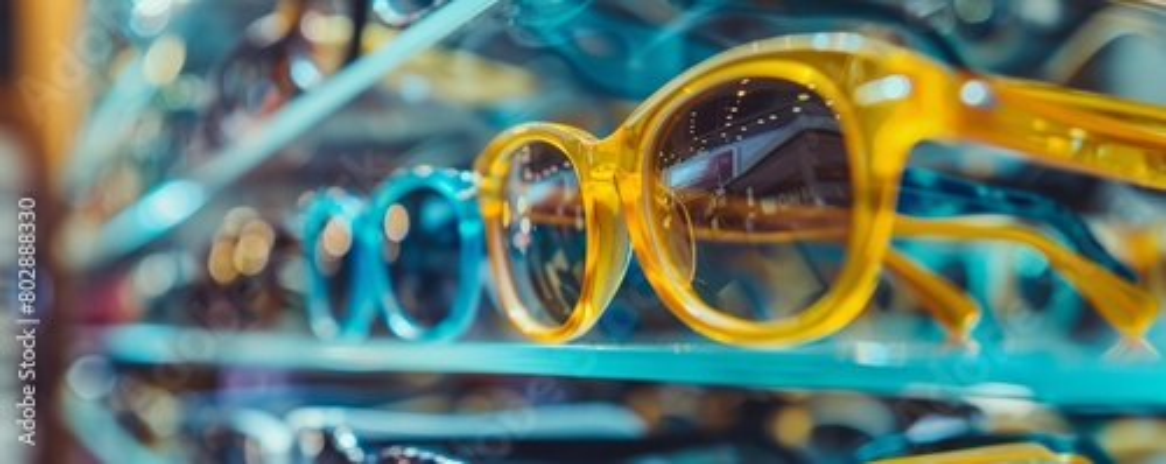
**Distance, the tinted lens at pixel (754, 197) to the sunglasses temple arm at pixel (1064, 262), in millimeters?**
69 millimeters

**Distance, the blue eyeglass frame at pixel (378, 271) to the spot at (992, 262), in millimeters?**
205 millimeters

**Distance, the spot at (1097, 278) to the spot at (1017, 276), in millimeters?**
54 millimeters

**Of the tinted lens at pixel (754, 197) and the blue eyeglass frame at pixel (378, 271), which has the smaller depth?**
the tinted lens

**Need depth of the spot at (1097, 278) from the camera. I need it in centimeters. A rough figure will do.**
41 centimeters

